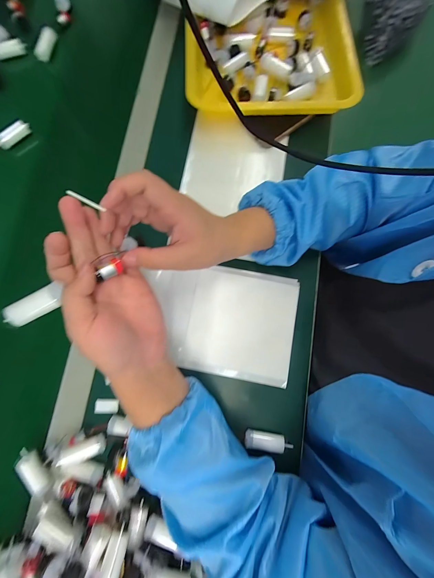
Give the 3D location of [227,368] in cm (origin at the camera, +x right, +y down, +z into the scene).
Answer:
(1.5, 11.1, 34.7)

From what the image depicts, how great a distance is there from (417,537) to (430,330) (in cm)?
13.5

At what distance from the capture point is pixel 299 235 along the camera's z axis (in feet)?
0.99

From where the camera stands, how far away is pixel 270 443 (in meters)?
0.32

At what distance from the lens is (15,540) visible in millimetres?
282

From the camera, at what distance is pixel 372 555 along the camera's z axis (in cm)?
16.8

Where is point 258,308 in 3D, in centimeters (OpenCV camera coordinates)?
(6.1, 2.9, 37.1)

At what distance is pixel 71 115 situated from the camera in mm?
570

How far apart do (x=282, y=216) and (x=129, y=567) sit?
0.42m

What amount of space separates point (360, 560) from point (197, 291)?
0.29m

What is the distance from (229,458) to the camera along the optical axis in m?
0.25

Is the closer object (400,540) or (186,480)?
(400,540)

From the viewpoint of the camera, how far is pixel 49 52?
454 mm

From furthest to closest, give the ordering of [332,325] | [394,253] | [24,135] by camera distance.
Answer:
[24,135] > [332,325] > [394,253]

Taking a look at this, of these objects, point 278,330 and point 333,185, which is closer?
point 333,185

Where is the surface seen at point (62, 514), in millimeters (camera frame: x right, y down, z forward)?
(-179, 261, 290)

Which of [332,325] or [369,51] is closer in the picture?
[332,325]

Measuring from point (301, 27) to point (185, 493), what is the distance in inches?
27.58

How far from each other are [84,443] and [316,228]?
1.272 ft

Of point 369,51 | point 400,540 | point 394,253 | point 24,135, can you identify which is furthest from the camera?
point 369,51

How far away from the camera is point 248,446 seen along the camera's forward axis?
317 mm

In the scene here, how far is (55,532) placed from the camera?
0.894 feet

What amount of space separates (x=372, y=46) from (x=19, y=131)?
1859 mm
